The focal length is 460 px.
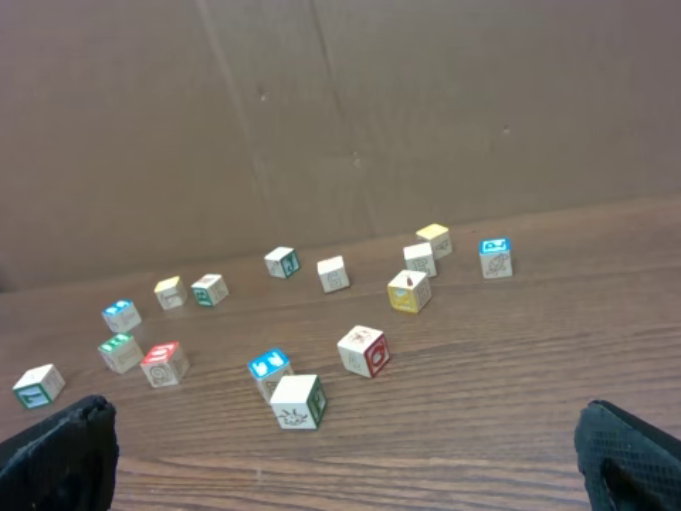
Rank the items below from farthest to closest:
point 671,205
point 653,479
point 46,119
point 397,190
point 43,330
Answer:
point 46,119, point 43,330, point 397,190, point 671,205, point 653,479

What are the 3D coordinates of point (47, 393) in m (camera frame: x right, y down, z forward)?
(-0.307, 0.145, 0.491)

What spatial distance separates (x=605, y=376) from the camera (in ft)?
1.044

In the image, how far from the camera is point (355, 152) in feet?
2.002

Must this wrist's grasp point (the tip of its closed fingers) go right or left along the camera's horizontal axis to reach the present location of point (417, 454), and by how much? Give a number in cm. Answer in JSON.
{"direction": "right", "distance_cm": 4.9}

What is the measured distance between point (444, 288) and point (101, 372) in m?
0.393

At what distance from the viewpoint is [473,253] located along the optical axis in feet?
1.750

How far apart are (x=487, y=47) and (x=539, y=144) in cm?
13.0

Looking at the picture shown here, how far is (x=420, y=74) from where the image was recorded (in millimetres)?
545

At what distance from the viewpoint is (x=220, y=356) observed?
48.6 centimetres

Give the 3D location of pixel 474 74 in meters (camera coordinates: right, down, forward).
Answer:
(0.157, -0.211, 0.529)

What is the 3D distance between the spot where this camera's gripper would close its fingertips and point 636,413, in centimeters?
27.4

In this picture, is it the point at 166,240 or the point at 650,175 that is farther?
the point at 166,240

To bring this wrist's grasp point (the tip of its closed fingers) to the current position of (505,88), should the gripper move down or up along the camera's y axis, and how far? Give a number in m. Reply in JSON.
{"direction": "up", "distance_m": 0.229}

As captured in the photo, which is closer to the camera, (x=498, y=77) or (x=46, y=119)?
(x=498, y=77)

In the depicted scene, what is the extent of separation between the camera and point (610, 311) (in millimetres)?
377

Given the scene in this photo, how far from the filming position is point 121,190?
29.95 inches

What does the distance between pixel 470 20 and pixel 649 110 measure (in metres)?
0.225

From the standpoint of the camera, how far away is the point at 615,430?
0.080m

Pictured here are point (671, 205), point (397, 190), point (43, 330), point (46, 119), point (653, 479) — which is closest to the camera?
point (653, 479)

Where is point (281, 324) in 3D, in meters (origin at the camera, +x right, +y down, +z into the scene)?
(-0.064, 0.076, 0.512)

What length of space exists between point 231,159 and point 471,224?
0.349m

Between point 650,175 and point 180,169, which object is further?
point 180,169

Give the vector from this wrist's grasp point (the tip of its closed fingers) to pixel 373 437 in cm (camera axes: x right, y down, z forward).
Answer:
(2.1, 9.7, 23.5)

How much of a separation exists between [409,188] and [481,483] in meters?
0.410

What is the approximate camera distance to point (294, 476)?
12.63 inches

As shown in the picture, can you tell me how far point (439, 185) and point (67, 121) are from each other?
1.903 ft
